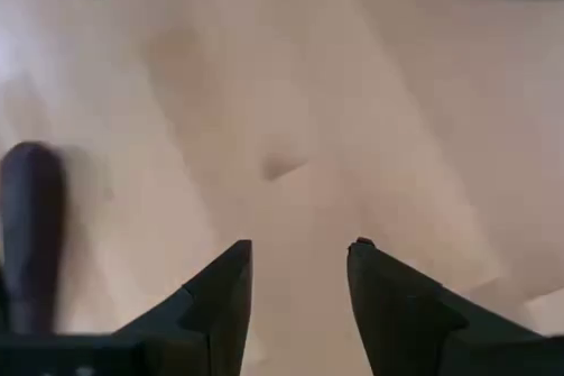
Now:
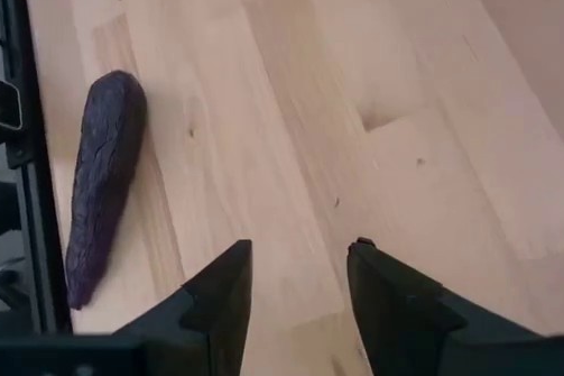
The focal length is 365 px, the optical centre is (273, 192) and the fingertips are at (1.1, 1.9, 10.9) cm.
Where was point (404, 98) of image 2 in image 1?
[300, 144]
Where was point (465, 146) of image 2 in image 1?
[362, 190]
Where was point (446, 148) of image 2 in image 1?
[344, 194]
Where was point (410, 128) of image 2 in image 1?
[308, 176]
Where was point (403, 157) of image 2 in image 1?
[303, 205]
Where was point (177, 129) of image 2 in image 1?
[95, 193]
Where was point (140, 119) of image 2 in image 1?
[59, 185]
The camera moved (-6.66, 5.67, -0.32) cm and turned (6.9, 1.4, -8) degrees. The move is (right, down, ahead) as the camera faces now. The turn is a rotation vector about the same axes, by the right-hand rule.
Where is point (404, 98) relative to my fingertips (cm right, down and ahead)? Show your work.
Match in image 1: (300, 144)
Lens distortion: small
With the camera's turn undone = (300, 144) rotated by (-6.9, -1.4, 8) degrees = (294, 192)
Shift in x = 294 - 404 = -110 px
Pixels from centre = 294 - 273 = 21 px
Depth = (focal length · move right - pixels from centre · move ahead) / shift = (365 · (-6.66) - 21 · (-0.32)) / (-110) = (-2430.9 - (-6.72)) / (-110) = -2424.18 / (-110) = 22.0 cm
Right of the camera = (x - centre x) · depth / focal length = (404 - 273) · 22.0 / 365 = 7.9 cm
Down from the camera = (y - centre y) · depth / focal length = (98 - 192) · 22.0 / 365 = -5.7 cm
From the fingertips = (right, down, depth) - fingertips = (7.9, -5.7, 22.0) - (1.1, 1.9, 10.9) = (6.8, -7.6, 11.1) cm
Is that point where the fingertips would close? no
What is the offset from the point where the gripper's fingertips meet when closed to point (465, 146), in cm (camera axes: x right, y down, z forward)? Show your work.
Match in image 1: (362, 190)
Lens distortion: small
With the camera's turn undone = (362, 190) rotated by (-6.9, -1.4, 8) degrees = (350, 246)
Shift in x = 350 - 465 = -115 px
Pixels from centre = 350 - 273 = 77 px
Depth = (focal length · move right - pixels from centre · move ahead) / shift = (365 · (-6.66) - 77 · (-0.32)) / (-115) = (-2430.9 - (-24.64)) / (-115) = -2406.26 / (-115) = 20.9 cm
Right of the camera ≈ 11.1 cm
Down from the camera ≈ -2.7 cm
From the fingertips = (right, down, depth) - fingertips = (11.1, -2.7, 20.9) - (1.1, 1.9, 10.9) = (10.0, -4.6, 10.0) cm
Is that point where the fingertips would close? no
